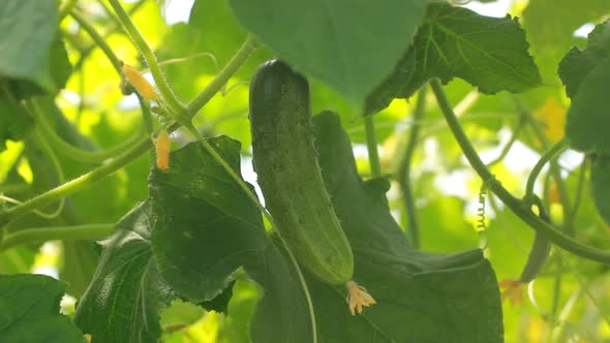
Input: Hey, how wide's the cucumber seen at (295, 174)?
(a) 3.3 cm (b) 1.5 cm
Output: (a) 3.3 cm
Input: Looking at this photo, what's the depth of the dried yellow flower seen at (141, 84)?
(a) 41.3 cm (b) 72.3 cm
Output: (b) 72.3 cm
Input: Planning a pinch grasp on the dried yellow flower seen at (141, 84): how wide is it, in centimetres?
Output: 0.7 cm
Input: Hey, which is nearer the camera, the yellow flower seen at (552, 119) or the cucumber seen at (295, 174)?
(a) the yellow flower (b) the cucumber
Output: (b) the cucumber
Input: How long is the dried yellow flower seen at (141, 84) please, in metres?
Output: 0.027 m
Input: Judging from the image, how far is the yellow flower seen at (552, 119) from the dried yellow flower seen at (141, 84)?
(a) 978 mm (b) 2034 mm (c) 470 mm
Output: (c) 470 mm
